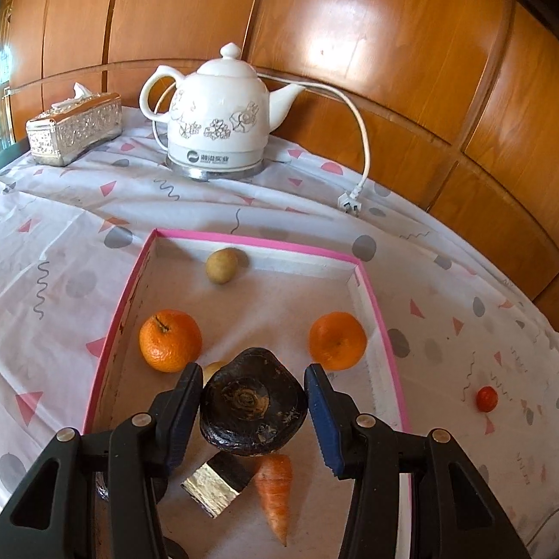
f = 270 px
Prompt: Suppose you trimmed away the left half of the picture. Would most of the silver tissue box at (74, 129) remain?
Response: no

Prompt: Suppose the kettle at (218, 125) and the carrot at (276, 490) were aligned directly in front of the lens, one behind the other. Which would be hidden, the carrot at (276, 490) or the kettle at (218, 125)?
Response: the kettle

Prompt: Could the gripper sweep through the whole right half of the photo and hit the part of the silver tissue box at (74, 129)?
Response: no

